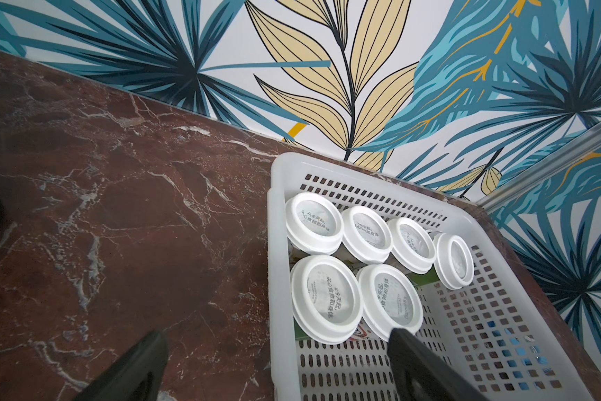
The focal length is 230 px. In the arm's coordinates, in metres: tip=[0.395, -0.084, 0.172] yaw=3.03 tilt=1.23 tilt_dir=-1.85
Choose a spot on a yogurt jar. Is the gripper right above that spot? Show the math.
Yogurt jar: pixel (327, 300)
Where the gripper would land: (200, 385)
Error right in the picture ≈ 0.085 m
Error up in the picture ≈ 0.055 m
Picture right, in the arm's axes = (cos(yaw), sin(yaw)) = (cos(3.03), sin(3.03)) = (-0.994, 0.111)
Picture up, in the arm's axes = (-sin(yaw), cos(yaw)) = (-0.111, -0.994)
Move = error right × picture right + error up × picture up = 0.085 × (-0.994, 0.111) + 0.055 × (-0.111, -0.994) = (-0.091, -0.045) m
Target = tip + move = (0.395, -0.084) + (-0.091, -0.045) = (0.304, -0.129) m
Length of the move = √((-0.091)² + (-0.045)²) = 0.102 m
Lined up (within 0.02 m)? 0.102 ≥ 0.02, so no
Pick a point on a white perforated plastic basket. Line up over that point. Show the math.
White perforated plastic basket: pixel (486, 329)
Where the gripper would land: (200, 385)
Error right in the picture ≈ 0.352 m
Error up in the picture ≈ 0.065 m
Picture right, in the arm's axes = (cos(yaw), sin(yaw)) = (cos(3.03), sin(3.03)) = (-0.994, 0.111)
Picture up, in the arm's axes = (-sin(yaw), cos(yaw)) = (-0.111, -0.994)
Move = error right × picture right + error up × picture up = 0.352 × (-0.994, 0.111) + 0.065 × (-0.111, -0.994) = (-0.357, -0.026) m
Target = tip + move = (0.395, -0.084) + (-0.357, -0.026) = (0.038, -0.110) m
Length of the move = √((-0.357)² + (-0.026)²) = 0.358 m
Lined up before moving (within 0.02 m)? 0.358 ≥ 0.02, so no
